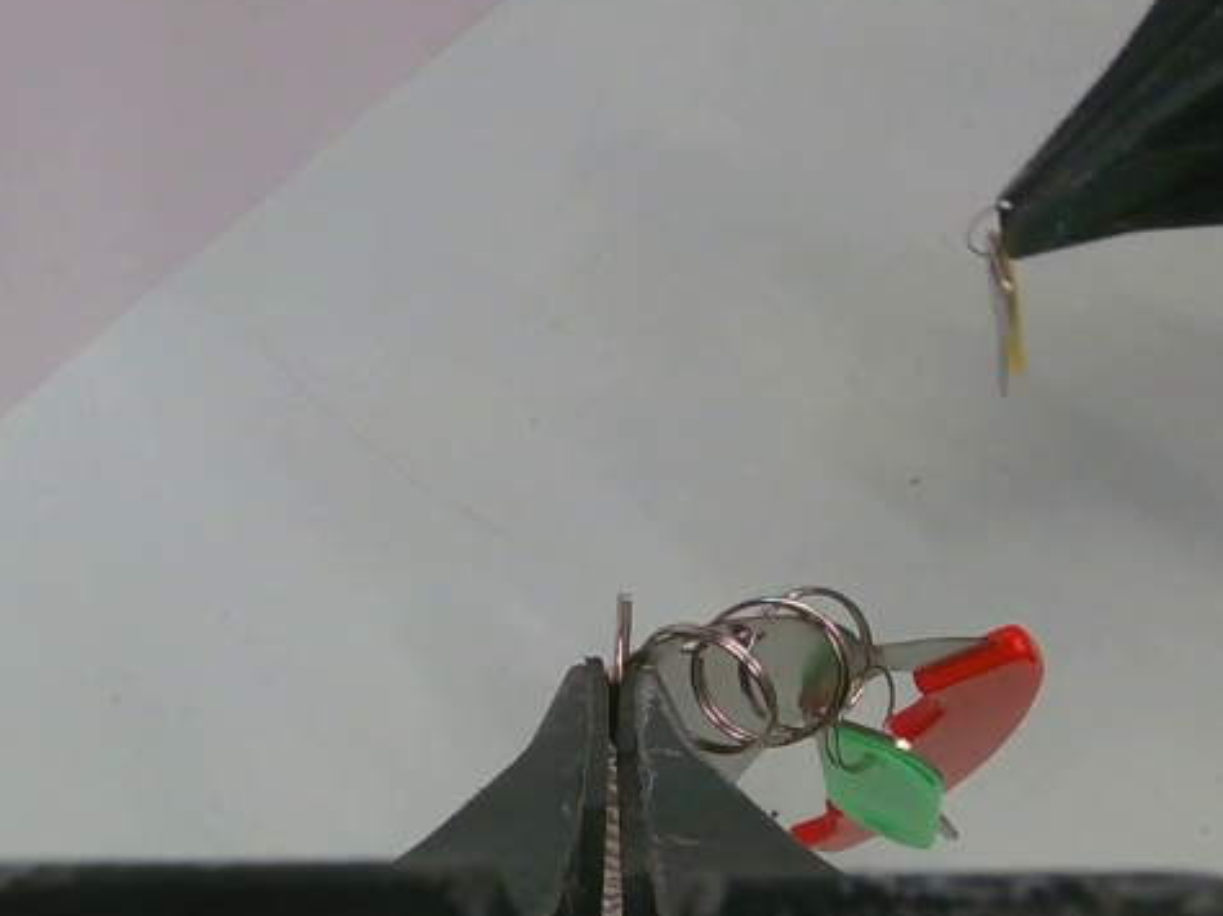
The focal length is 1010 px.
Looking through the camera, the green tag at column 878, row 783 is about 0.209 m away.
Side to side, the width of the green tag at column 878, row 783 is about 0.029 m.
